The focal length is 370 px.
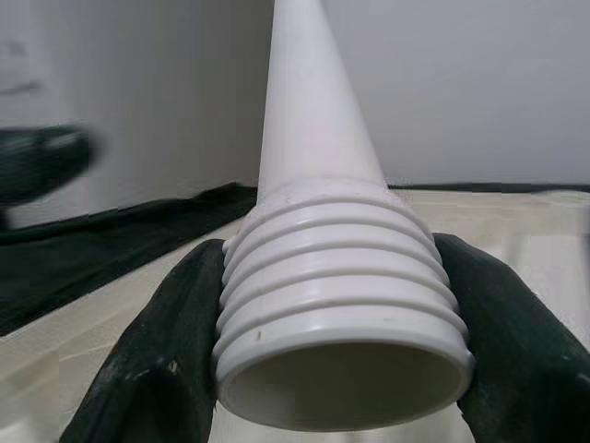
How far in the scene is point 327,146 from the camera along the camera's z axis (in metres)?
0.092

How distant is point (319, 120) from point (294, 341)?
0.201 feet

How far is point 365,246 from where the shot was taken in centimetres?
6.5

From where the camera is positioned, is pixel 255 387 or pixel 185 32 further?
pixel 185 32

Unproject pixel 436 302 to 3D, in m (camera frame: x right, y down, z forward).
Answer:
(0.024, 0.014, 0.062)

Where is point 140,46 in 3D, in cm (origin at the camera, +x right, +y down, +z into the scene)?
(-32.8, -36.3, 78.0)

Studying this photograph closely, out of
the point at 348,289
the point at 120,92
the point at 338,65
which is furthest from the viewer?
the point at 120,92

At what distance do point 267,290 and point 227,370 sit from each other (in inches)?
0.60

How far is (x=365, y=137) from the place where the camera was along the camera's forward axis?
0.103 metres

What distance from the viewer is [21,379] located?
7.93 inches

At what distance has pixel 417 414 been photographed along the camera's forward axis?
0.071m

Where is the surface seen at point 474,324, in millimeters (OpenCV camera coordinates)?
(32, 19, 66)

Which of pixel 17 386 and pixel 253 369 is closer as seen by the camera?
pixel 253 369

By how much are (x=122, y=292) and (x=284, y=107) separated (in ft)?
0.806

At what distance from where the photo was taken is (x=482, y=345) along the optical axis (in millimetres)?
63

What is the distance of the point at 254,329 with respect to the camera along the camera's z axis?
2.36 inches

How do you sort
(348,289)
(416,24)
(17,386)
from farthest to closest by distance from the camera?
(416,24) → (17,386) → (348,289)

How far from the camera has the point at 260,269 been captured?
66 millimetres

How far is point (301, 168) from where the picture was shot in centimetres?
8.7

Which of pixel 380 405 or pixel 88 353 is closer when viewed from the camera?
pixel 380 405

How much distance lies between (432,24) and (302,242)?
0.546 metres

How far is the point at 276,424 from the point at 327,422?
1.1 cm
